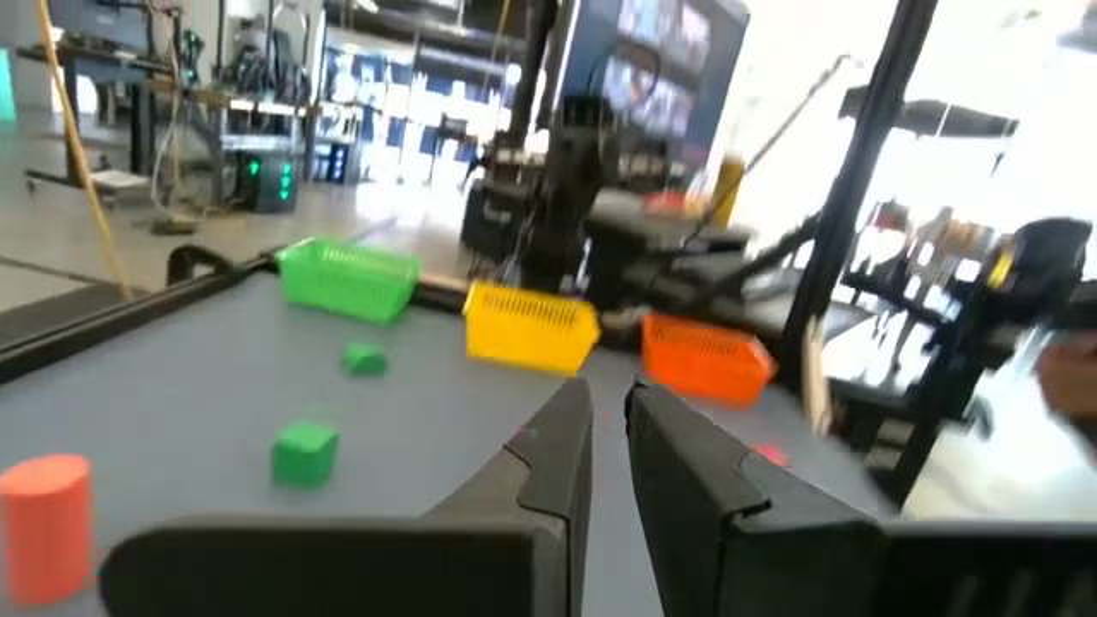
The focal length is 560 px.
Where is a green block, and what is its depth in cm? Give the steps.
Location: (364, 357)
Opposite edges: (343, 359), (386, 359)
Size in pixels = 386 - 343 = 43 px
Physical size ≈ 3.9 cm
Depth = focal length × physical size / size in pixels = 560 × 3.9 / 43 = 50.8 cm
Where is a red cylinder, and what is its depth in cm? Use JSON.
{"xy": [47, 482], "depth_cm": 24.1}
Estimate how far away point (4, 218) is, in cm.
320.1
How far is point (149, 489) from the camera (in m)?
0.330
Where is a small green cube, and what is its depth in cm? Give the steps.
Location: (302, 455)
Opposite edges: (305, 422), (305, 487)
Size in pixels = 487 - 422 = 65 px
Physical size ≈ 4.2 cm
Depth = focal length × physical size / size in pixels = 560 × 4.2 / 65 = 36.2 cm
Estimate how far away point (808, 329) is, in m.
0.732
